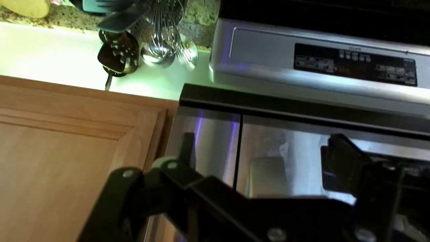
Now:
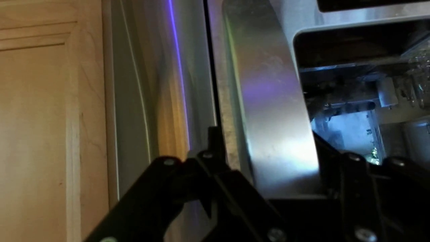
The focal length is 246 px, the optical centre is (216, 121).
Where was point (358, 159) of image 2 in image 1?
on the gripper
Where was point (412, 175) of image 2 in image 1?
on the gripper
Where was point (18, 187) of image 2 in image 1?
out of view
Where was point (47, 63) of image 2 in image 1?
[99, 152]
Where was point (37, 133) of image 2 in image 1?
[70, 212]
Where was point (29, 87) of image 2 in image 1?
[78, 169]
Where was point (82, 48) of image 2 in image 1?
[131, 149]
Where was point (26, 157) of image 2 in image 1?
[53, 231]
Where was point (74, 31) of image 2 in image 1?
[129, 133]
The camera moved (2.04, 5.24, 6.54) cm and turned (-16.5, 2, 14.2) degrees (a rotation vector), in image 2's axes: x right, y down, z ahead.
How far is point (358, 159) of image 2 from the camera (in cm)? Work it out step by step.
In image 1: it moves with the camera, so can't triangulate
Estimated depth: about 11.8 cm
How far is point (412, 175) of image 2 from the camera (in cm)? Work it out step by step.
In image 1: it moves with the camera, so can't triangulate
Estimated depth: about 10.8 cm
